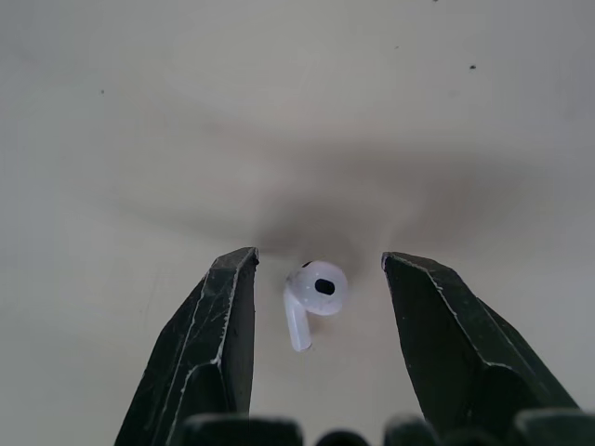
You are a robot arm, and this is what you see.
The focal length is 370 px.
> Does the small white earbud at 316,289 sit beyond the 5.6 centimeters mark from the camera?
Yes
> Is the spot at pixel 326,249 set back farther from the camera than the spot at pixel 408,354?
Yes
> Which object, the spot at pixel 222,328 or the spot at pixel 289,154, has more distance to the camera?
The spot at pixel 289,154
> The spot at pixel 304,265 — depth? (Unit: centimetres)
10.8 centimeters
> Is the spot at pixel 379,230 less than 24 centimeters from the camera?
Yes
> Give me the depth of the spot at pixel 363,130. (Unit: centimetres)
10.2 centimeters
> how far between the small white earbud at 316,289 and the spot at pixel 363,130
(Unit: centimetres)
4.7 centimeters
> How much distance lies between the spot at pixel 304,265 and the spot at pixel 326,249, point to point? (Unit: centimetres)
0.9 centimeters
